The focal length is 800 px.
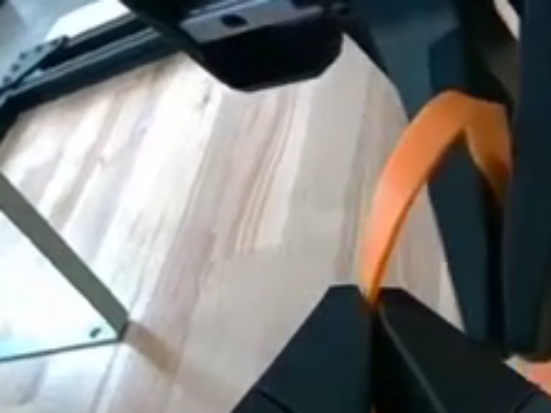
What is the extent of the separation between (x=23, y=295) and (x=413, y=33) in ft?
1.39

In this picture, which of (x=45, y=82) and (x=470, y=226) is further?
(x=45, y=82)

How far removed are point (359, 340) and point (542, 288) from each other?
0.04 m

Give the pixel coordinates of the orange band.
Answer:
(379, 273)

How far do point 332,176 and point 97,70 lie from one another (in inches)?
13.27

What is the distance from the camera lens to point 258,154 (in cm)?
49.4

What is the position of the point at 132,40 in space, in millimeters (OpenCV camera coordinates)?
(-124, -144, 696)

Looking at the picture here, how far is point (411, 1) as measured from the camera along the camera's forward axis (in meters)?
0.14

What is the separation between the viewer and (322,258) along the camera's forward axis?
1.298 feet

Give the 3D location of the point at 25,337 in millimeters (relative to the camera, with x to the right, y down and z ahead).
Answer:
(-146, 76, 472)

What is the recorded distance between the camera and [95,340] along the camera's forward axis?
436mm

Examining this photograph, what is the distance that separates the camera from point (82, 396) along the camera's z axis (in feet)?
1.35

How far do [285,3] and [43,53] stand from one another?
0.64 meters

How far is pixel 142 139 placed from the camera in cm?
58.5

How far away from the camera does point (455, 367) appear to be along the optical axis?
0.264 ft

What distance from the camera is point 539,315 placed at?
11.6 centimetres

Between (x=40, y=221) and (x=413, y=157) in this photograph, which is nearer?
(x=413, y=157)

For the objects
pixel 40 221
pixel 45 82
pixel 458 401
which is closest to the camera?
pixel 458 401
